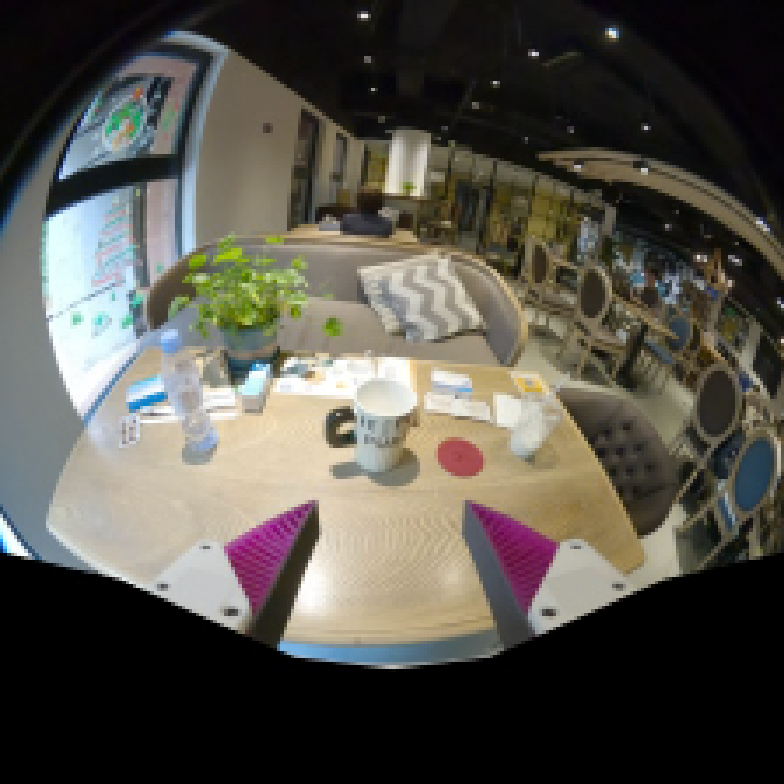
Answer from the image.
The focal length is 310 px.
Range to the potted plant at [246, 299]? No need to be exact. 52 cm
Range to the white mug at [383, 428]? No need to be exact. 41 cm
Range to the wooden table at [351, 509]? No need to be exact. 42 cm
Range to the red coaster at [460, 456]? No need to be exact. 54 cm
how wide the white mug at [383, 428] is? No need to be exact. 12 cm
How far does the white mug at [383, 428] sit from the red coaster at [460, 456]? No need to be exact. 19 cm
